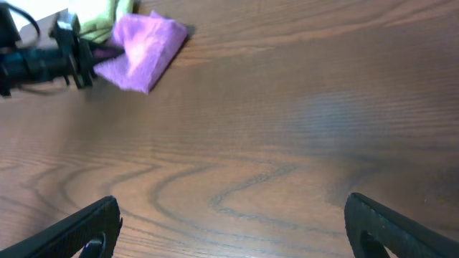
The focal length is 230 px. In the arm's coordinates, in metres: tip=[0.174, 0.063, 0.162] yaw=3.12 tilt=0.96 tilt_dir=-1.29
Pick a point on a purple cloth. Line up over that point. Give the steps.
Purple cloth: pixel (150, 36)
Spot straight below the gripper: (293, 232)
Gap right in the image ≈ -0.206 m
Gap up in the image ≈ 0.322 m
Image right, in the arm's axes = (cos(yaw), sin(yaw)) = (cos(3.12), sin(3.12)) = (-1.000, 0.022)
Image up, in the arm's axes = (-sin(yaw), cos(yaw)) = (-0.022, -1.000)
Move = gap right × image right + gap up × image up = -0.206 × (-1.000, 0.022) + 0.322 × (-0.022, -1.000) = (0.199, -0.327) m
New position = tip + move = (0.174, 0.063) + (0.199, -0.327) = (0.373, -0.264) m
Length of the move = √(0.199² + (-0.327)²) = 0.383 m
Lined up to begin with (within 0.02 m)? 0.383 ≥ 0.02, so no
